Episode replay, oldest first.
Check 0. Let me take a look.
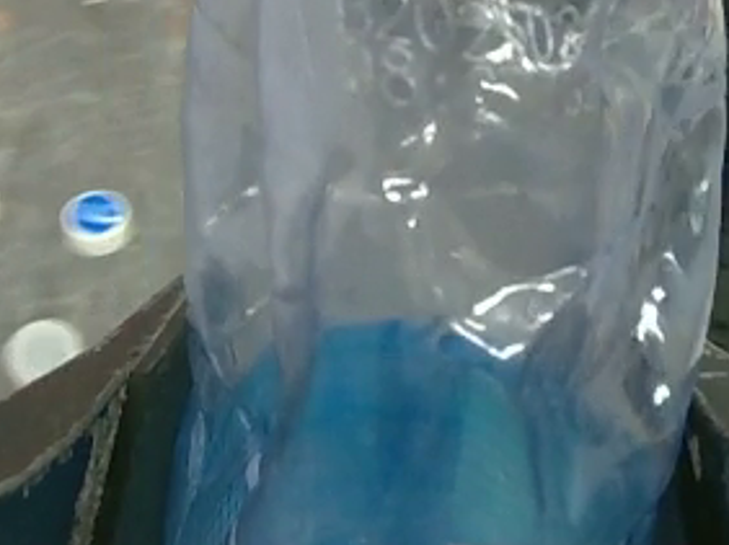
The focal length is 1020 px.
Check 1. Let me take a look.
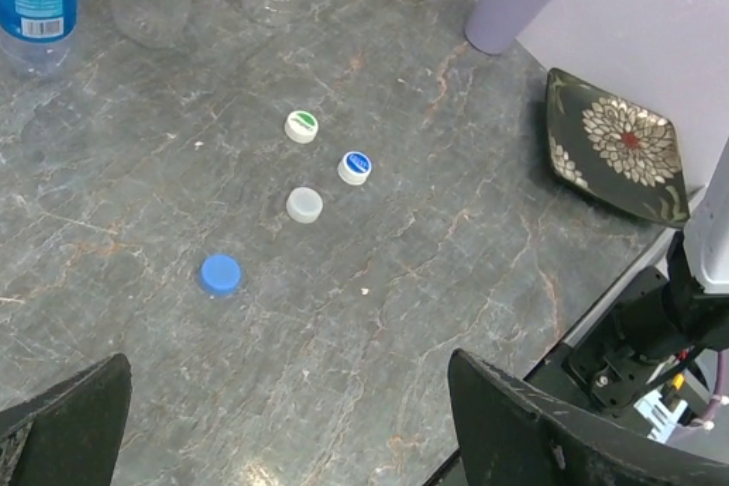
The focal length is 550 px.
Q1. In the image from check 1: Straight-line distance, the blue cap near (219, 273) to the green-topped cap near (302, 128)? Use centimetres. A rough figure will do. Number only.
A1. 19

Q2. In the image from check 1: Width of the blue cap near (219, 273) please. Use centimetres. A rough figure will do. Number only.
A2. 3

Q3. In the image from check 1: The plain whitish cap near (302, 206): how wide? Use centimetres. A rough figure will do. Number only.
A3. 3

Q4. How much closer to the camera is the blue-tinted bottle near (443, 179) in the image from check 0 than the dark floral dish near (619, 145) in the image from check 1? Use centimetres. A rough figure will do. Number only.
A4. 61

